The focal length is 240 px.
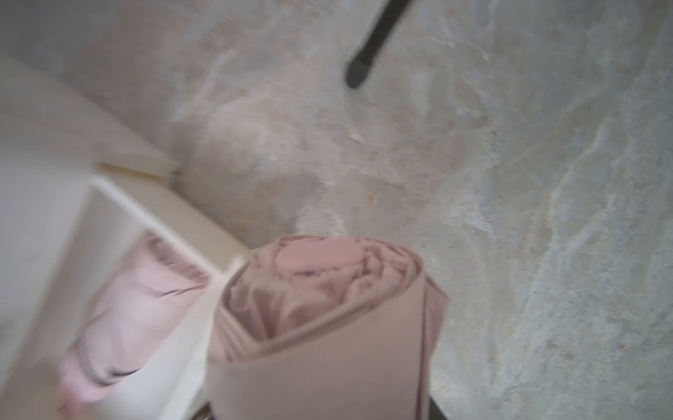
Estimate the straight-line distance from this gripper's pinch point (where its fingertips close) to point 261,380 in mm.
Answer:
40

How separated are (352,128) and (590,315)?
0.22 meters

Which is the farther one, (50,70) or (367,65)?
(50,70)

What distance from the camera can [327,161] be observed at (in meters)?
0.21

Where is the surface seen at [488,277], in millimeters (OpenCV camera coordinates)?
(125, 41, 183)

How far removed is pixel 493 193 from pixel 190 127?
27.3 cm

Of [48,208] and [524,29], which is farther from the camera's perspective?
[524,29]

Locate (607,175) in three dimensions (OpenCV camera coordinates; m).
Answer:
(0.200, -0.030, 0.168)

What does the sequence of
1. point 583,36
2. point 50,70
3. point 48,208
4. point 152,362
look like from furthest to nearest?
point 50,70 > point 152,362 > point 583,36 > point 48,208

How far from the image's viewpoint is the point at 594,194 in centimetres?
17.0

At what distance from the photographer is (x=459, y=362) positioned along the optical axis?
0.614ft

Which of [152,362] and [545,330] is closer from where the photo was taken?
[545,330]

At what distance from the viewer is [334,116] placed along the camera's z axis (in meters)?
0.20

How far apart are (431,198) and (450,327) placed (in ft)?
0.32

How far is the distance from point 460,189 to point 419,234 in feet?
0.15

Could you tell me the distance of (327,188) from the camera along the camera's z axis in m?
0.21

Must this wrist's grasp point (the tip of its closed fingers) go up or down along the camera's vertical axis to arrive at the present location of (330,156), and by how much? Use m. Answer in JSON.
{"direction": "up", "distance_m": 0.102}

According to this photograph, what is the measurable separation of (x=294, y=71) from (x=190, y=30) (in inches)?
4.54

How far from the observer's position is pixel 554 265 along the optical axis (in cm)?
17.5

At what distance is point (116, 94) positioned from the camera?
9.62 inches

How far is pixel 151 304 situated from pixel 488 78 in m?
0.32

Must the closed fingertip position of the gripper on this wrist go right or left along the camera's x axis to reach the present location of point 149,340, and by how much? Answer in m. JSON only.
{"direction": "left", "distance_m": 0.163}

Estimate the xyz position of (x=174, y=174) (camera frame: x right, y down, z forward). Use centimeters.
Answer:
(-15.0, -4.3, 23.2)

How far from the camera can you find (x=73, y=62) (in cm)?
25.5

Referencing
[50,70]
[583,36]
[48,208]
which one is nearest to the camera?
[48,208]

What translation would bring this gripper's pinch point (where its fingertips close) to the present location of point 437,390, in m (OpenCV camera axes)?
(0.089, 0.077, 0.095)

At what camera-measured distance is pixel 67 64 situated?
25.7 centimetres
